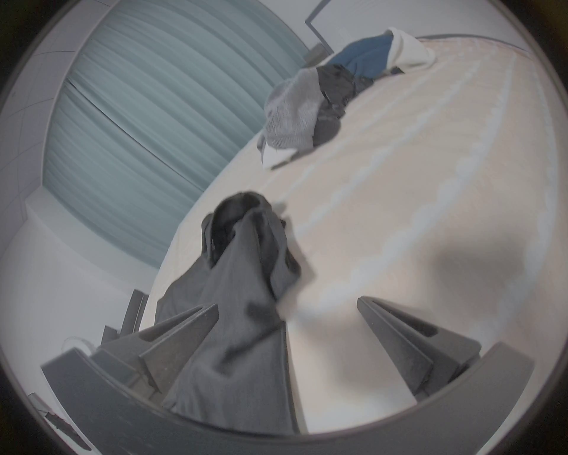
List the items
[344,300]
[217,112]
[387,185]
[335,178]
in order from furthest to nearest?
[217,112], [335,178], [387,185], [344,300]

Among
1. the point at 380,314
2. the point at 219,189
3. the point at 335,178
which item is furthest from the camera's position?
the point at 219,189

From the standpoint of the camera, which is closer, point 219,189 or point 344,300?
point 344,300

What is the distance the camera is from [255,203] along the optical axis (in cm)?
18.3

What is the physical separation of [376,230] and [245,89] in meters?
1.529

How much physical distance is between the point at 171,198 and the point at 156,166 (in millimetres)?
376

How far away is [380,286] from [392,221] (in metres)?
0.047

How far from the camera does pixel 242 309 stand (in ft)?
0.408

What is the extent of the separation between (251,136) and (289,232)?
141.9 centimetres

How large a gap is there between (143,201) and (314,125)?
6.545ft

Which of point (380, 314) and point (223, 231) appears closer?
point (380, 314)

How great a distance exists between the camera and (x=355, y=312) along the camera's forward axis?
83 millimetres

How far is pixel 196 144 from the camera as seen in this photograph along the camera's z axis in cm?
118.0

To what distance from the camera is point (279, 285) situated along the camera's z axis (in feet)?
0.419

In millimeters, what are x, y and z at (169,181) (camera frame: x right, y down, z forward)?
(-1174, -474, 1306)

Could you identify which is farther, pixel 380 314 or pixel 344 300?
pixel 344 300

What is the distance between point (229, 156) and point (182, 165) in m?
0.479

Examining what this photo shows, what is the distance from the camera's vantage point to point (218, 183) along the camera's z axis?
778mm

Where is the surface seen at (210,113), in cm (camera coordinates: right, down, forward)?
(-63.0, -99.3, 105.3)

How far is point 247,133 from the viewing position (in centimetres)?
123.9

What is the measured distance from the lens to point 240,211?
201 mm

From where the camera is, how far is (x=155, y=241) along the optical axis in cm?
168.3

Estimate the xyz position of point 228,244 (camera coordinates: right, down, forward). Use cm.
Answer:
(-8.5, 2.5, 22.7)
